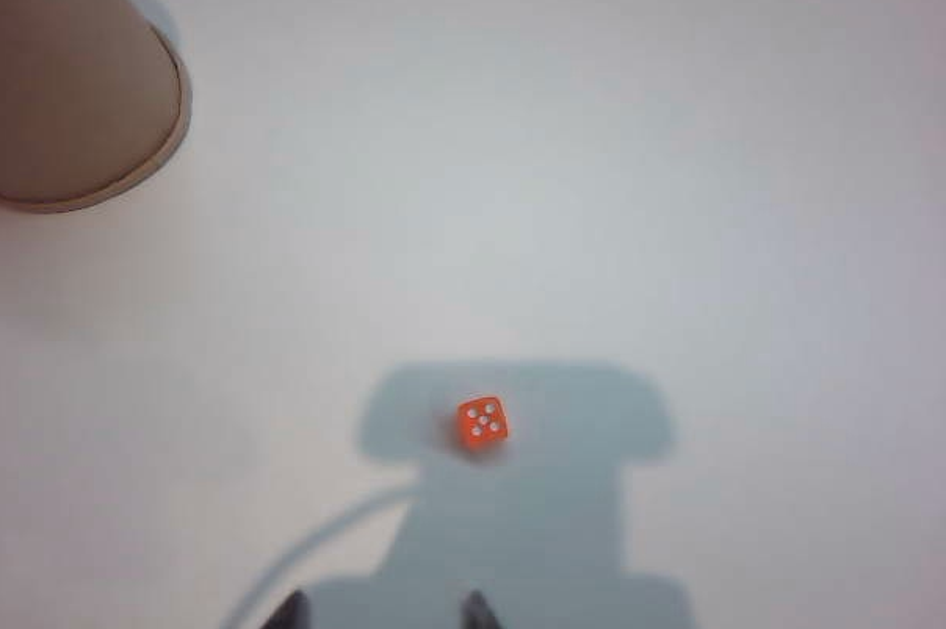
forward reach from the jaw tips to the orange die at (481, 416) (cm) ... 9
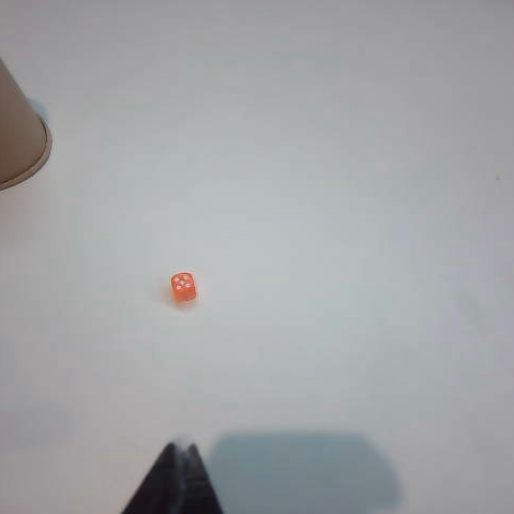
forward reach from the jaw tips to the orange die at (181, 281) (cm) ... 15
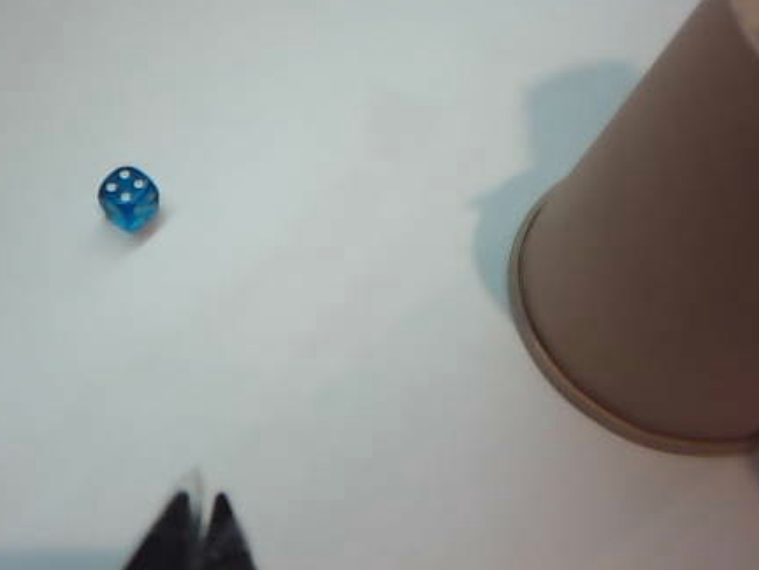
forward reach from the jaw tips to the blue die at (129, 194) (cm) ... 11
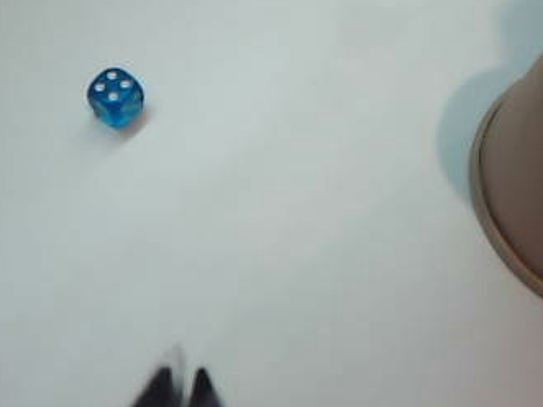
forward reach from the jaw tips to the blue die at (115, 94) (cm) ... 11
